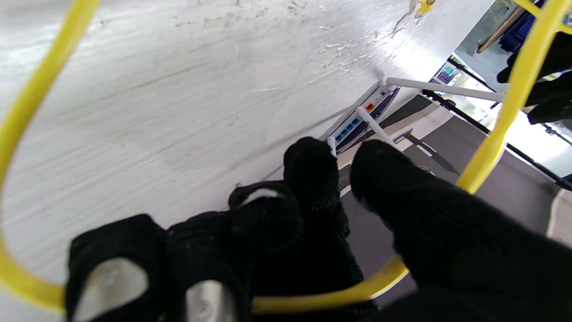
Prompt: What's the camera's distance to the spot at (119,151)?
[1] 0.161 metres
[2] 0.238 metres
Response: 1

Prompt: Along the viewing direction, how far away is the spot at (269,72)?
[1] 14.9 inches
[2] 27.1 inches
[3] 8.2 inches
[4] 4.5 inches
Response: 3

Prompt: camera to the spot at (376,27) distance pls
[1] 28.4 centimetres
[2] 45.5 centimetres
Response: 1

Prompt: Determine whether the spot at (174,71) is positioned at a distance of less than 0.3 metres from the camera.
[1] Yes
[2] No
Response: 1

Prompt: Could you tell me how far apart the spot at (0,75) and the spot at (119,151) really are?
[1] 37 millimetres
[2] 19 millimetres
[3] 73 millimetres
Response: 3

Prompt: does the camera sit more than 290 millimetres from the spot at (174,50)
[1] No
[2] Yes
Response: 1

